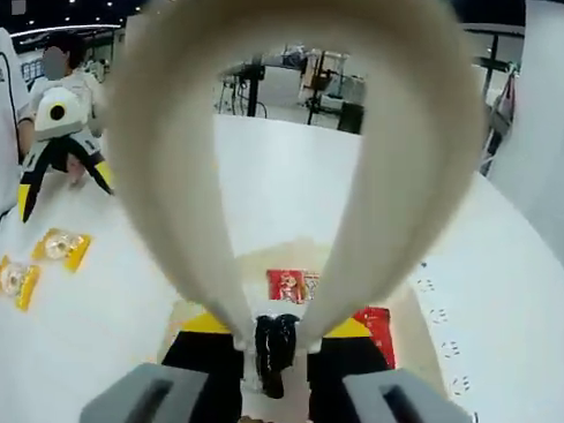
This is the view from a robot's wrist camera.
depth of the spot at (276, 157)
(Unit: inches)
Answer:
Approximately 17.6 in.
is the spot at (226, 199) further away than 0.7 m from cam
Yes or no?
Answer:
No.
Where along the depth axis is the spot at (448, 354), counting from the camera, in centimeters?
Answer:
Approximately 16.3 cm.
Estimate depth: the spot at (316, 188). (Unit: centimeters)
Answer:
Approximately 37.7 cm.
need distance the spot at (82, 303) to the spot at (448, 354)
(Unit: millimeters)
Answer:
Approximately 341 mm.
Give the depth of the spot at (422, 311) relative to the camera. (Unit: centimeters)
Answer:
Approximately 17.3 cm.
